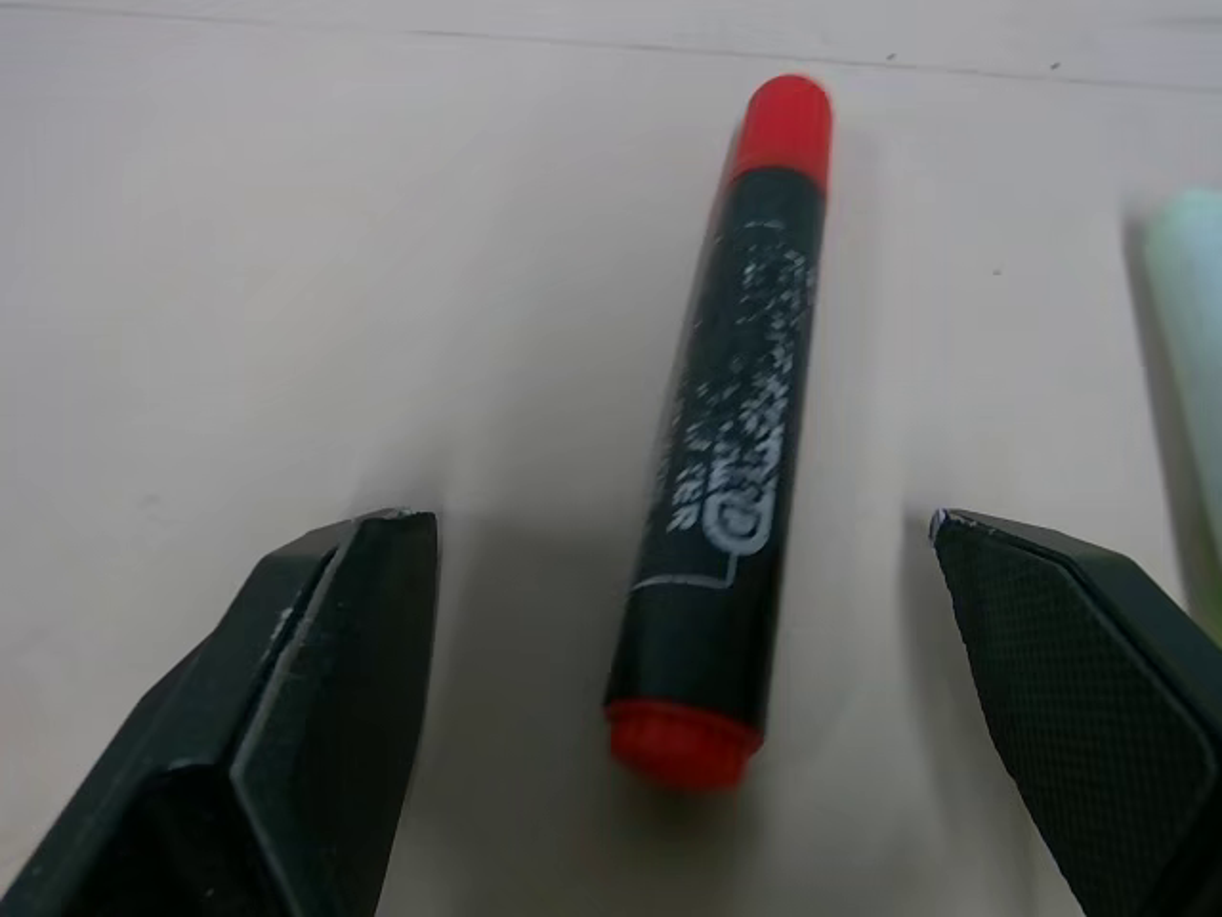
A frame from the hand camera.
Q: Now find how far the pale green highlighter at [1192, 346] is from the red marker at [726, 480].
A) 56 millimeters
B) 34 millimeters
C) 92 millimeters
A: C
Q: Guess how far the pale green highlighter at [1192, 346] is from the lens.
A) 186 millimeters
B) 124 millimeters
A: B
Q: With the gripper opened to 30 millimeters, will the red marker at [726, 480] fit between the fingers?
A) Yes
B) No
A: A
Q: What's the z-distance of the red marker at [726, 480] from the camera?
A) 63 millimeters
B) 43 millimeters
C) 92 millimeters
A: C
